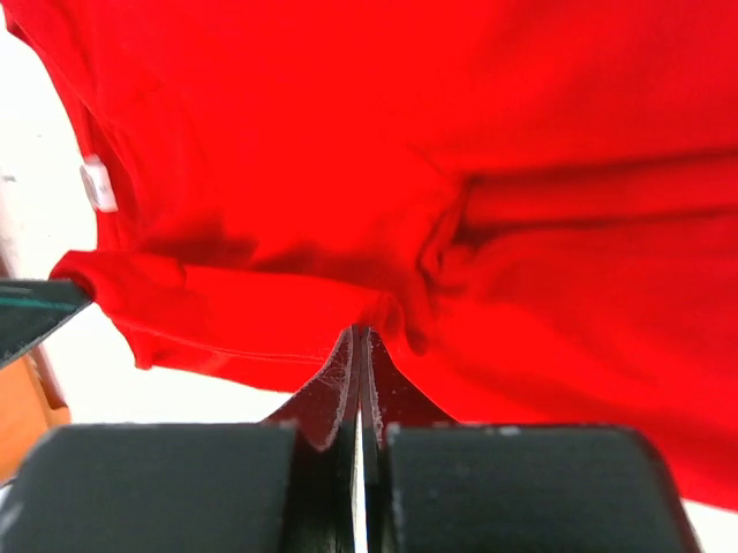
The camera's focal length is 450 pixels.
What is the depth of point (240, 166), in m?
0.189
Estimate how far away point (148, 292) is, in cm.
20.6
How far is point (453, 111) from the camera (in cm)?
14.0
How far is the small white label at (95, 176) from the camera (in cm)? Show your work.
True size ≈ 3.1 cm
Edges: (89, 155), (106, 212)
Apparent size = √((106 - 89)² + (212 - 155)²) = 59 px
Distance from the camera = focal length × true size / apparent size = 450 × 3.1 / 59 = 23.6 cm
